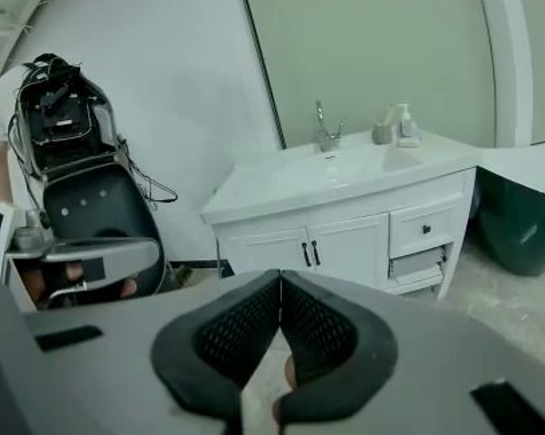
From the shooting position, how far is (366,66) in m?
0.834

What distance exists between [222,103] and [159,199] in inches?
32.43

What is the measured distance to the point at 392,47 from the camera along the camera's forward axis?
746mm

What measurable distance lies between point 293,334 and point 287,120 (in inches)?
45.61

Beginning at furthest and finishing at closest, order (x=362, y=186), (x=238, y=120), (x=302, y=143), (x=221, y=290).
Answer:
(x=302, y=143)
(x=238, y=120)
(x=362, y=186)
(x=221, y=290)

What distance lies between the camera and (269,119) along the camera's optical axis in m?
0.958

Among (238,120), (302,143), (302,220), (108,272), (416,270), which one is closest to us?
(108,272)

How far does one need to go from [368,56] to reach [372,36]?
0.395ft

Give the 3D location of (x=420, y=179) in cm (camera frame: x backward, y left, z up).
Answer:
(-55.0, -47.7, 10.6)

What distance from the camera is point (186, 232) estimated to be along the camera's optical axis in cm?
146.4

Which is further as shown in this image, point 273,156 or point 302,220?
point 273,156

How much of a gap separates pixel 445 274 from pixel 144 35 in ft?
6.748

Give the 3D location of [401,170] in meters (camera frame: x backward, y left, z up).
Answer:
(-0.555, -0.409, 0.137)

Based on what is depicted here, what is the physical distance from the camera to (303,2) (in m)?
0.691

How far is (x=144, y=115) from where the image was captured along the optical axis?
1033 mm

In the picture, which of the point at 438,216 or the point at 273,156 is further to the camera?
the point at 273,156

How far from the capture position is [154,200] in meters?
1.353

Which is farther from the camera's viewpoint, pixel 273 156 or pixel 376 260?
pixel 273 156

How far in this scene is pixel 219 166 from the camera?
1136 mm

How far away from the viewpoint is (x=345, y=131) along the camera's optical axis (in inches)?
41.44

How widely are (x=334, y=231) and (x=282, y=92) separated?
82.6 cm

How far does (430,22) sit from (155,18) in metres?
1.608

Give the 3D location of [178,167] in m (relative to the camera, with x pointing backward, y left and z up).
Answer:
(-1.184, 0.597, 0.297)
